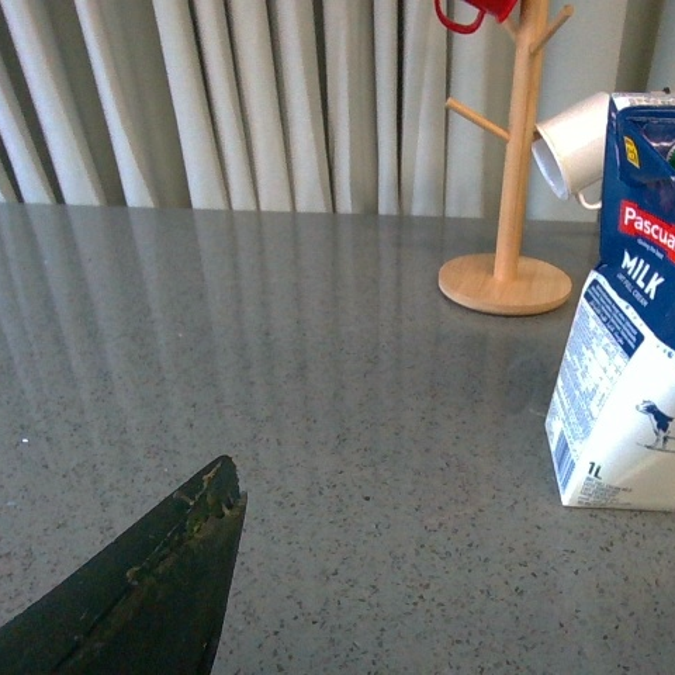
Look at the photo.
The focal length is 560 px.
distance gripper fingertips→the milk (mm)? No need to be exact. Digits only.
174
